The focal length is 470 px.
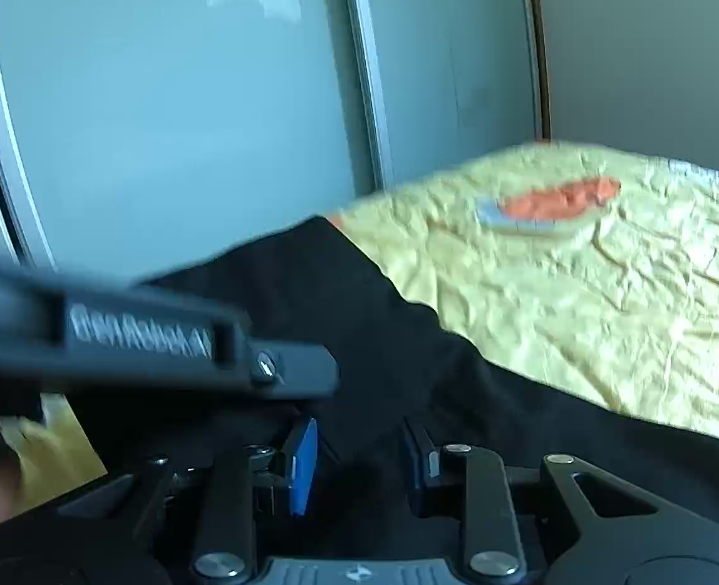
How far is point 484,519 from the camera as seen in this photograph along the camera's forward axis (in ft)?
0.217

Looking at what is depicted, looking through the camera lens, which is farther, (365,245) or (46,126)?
(46,126)

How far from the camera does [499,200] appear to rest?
49.4 cm

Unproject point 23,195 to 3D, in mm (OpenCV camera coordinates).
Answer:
(-520, -157, 581)

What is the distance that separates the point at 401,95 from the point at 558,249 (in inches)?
29.74

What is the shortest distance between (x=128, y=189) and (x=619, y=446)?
78.3 centimetres

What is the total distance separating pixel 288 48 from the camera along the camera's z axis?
0.823 m

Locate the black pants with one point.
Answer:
(489, 399)

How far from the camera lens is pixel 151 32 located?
2.118ft

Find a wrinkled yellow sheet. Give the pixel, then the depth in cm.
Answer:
(646,286), 31.6 cm

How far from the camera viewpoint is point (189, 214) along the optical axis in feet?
2.644

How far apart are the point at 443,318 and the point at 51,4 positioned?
0.738 m

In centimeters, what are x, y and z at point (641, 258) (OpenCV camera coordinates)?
(24.5, -3.3, 35.6)

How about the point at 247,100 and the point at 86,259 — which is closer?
the point at 86,259

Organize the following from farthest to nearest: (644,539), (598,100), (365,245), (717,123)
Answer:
(598,100), (717,123), (365,245), (644,539)

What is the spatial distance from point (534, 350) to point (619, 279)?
12.4 centimetres

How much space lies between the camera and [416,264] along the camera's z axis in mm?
383

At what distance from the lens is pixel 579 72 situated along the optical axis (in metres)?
1.278

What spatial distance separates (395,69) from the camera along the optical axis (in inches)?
38.32
